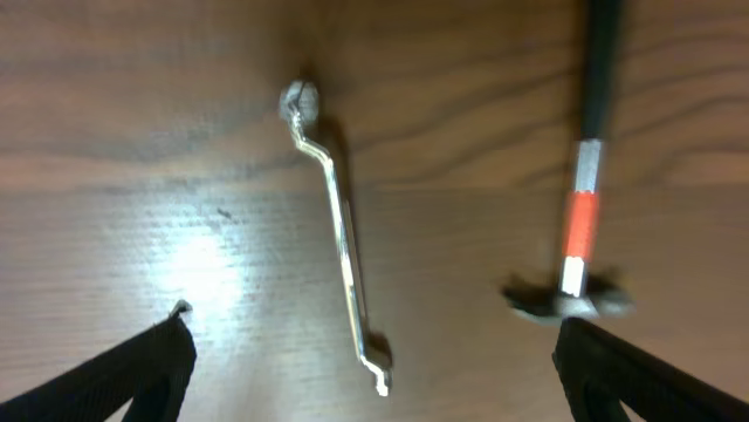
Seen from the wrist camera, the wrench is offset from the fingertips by 2.9 centimeters to the left.
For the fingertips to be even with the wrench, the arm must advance 8.5 centimeters.
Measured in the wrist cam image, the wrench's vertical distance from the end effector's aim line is 4.8 centimeters up.
